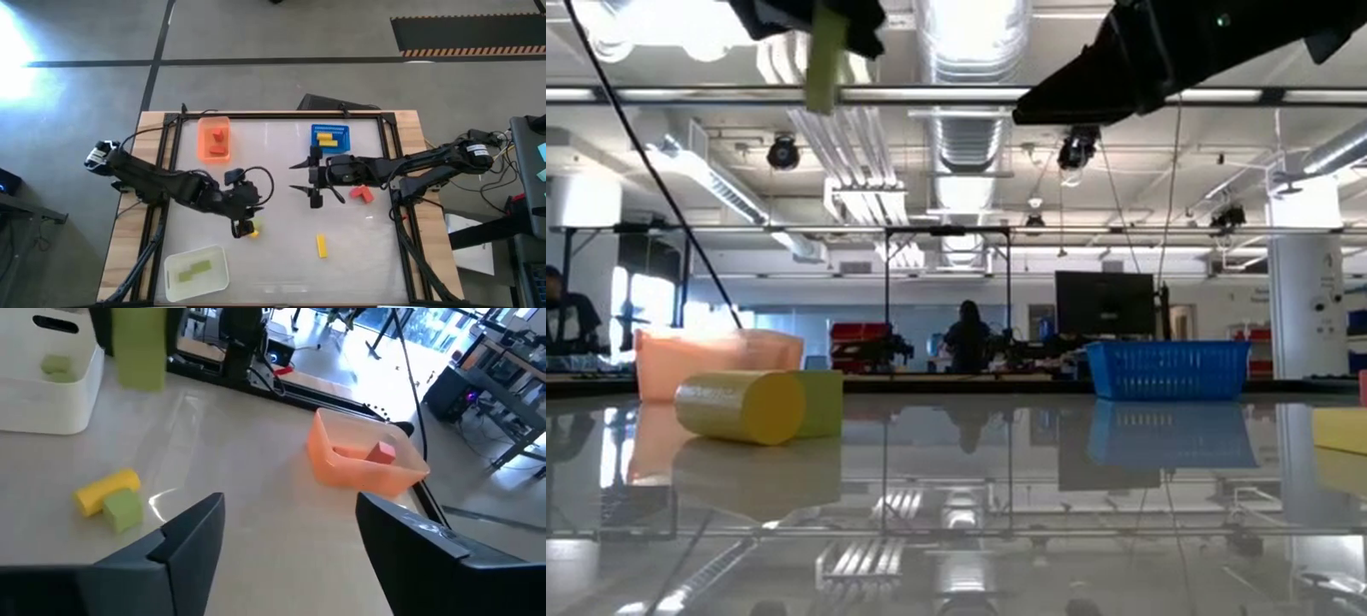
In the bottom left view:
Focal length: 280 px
viewer distance to the yellow cylinder at 105,490:
28.4 cm
Euclidean distance the yellow cylinder at 105,490 to the spot at 319,485:
29.2 cm
depth to the spot at 478,421:
321.6 cm
the spot at 527,489 z distance from camera:
256.8 cm
the spot at 297,378 depth from viewpoint:
67.0 cm
the spot at 387,530 or the spot at 454,356 farther away:
the spot at 454,356
closest between the spot at 319,485 and the spot at 106,510:
the spot at 106,510
